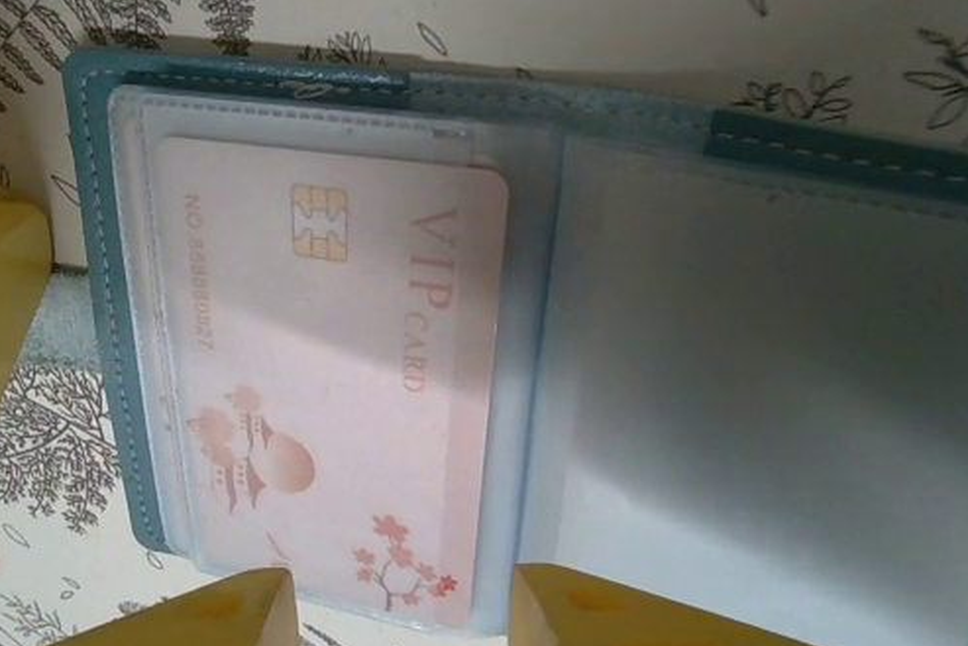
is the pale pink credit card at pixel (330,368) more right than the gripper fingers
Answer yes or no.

No.

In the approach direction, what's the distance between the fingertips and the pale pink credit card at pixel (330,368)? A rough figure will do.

Roughly 0.04 metres.

